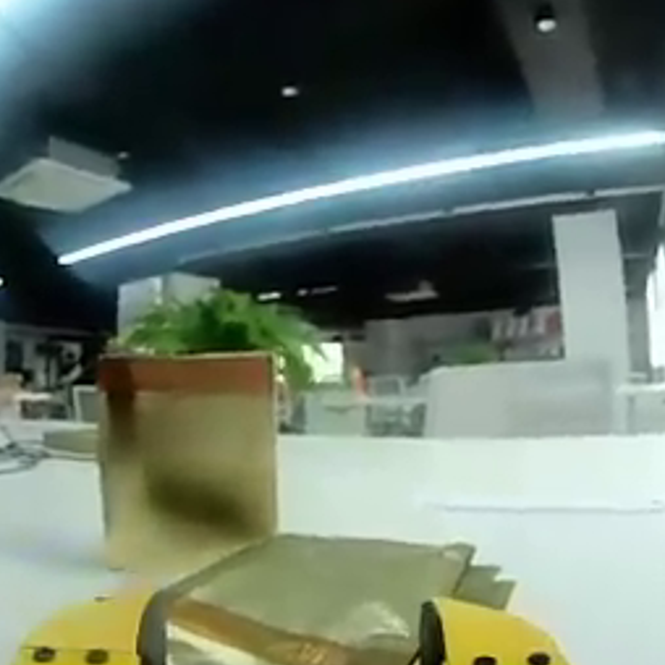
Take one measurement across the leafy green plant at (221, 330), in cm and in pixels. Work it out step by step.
Physical size ≈ 32.5 cm
Edge pixels: (145, 314), (317, 350)
Apparent size = √((317 − 145)² + (350 − 314)²) = 176 px
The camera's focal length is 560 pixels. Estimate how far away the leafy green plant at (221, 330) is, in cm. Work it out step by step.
Distance from the camera = focal length × physical size / apparent size = 560 × 32.5 / 176 = 103.4 cm
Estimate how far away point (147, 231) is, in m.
4.850
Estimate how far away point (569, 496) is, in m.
0.513
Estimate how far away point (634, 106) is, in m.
3.252
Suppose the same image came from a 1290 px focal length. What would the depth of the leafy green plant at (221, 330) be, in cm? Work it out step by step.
Distance from the camera = focal length × physical size / apparent size = 1290 × 32.5 / 176 = 238.2 cm
